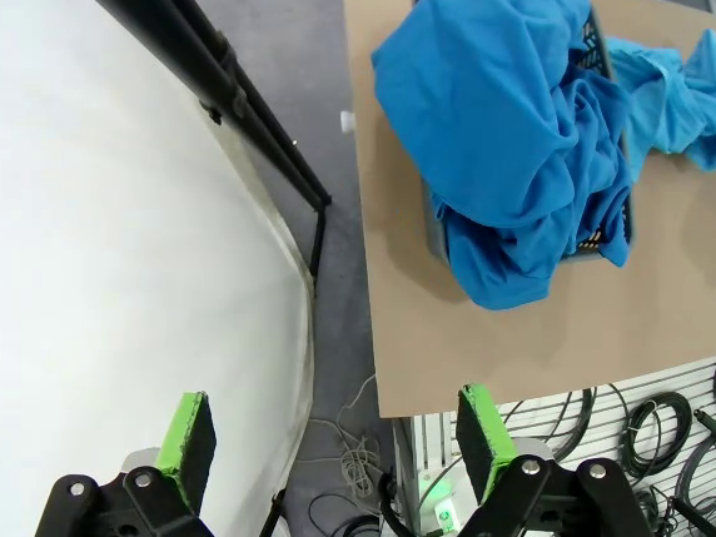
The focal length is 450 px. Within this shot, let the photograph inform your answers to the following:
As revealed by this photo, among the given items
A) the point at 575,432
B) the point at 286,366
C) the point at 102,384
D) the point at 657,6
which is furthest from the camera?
the point at 286,366

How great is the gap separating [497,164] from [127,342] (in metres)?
0.389

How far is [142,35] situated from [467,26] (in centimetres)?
22.6

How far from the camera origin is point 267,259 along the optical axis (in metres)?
1.089

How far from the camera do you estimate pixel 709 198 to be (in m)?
0.555

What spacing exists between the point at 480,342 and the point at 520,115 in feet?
1.144

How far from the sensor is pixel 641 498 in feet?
2.299

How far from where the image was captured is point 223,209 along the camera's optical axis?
38.23 inches

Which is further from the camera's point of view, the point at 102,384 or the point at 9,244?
the point at 102,384

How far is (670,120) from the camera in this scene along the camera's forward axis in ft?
1.580

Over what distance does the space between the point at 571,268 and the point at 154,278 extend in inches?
21.06

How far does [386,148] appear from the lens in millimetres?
540

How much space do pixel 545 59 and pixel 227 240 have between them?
27.96 inches

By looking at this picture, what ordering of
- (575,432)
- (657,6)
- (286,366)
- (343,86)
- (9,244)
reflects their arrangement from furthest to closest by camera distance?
1. (343,86)
2. (286,366)
3. (575,432)
4. (657,6)
5. (9,244)

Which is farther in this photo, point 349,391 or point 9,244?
point 349,391

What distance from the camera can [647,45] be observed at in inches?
21.33

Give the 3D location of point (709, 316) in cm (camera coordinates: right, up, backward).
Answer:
(55.4, -7.4, -56.3)

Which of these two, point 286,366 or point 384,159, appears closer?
point 384,159

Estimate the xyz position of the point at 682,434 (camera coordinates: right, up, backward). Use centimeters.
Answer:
(65.8, -33.6, -70.8)

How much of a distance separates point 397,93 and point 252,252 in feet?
2.320

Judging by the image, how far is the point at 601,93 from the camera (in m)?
0.411

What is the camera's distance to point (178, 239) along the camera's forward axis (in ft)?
2.132

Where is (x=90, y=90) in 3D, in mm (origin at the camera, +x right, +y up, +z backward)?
(-437, 291, -614)
